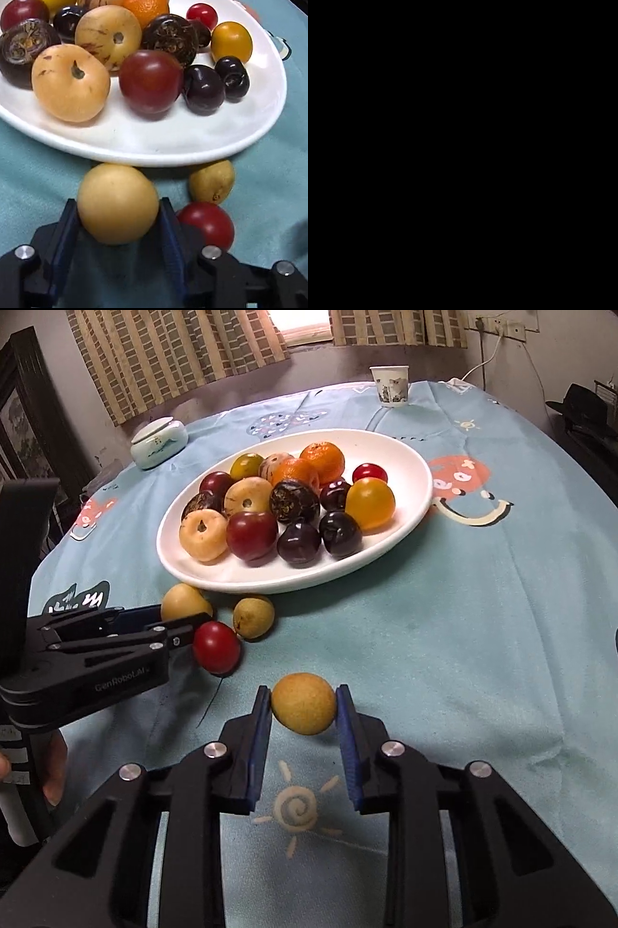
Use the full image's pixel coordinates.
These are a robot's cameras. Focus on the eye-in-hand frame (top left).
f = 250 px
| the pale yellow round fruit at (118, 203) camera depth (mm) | 103 |
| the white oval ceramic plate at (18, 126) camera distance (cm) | 11.4 |
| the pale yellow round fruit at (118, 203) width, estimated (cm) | 3.8 |
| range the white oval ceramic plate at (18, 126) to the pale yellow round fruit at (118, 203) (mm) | 58 |
